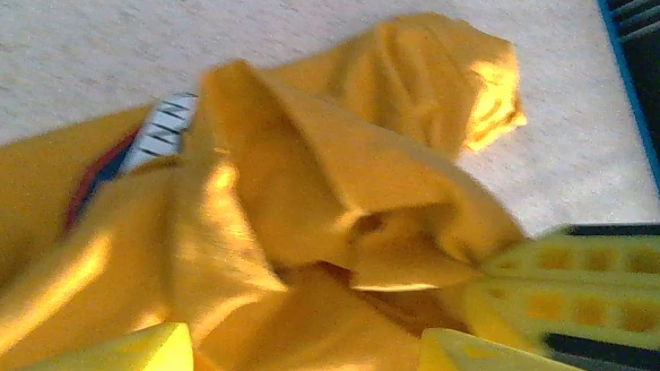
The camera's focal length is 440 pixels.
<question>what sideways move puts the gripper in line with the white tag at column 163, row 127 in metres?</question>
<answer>I'd say 0.073 metres to the left.</answer>
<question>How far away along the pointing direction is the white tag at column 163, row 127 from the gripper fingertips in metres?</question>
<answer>0.146 metres from the fingertips.</answer>
